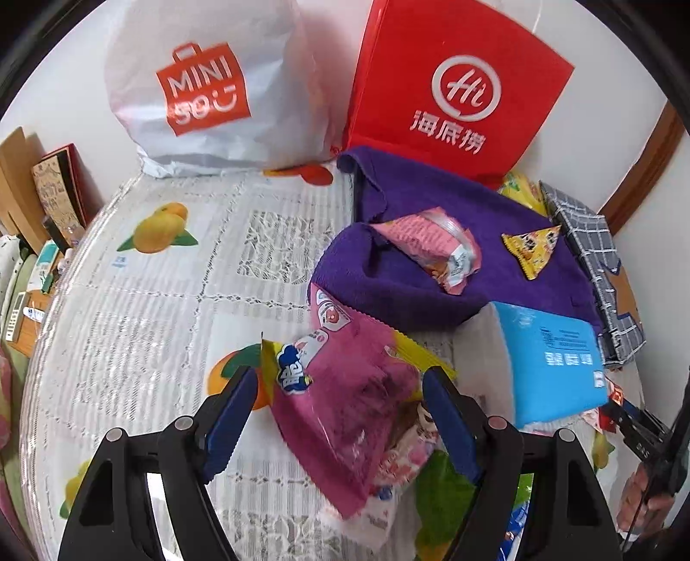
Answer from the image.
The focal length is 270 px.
Find the depth of the spot at (246, 232).

21.7 cm

Find the depth of the spot at (220, 266).

19.4 cm

Quick check: how far is the spot at (326, 477) from the spot at (489, 284)?

23.1 cm

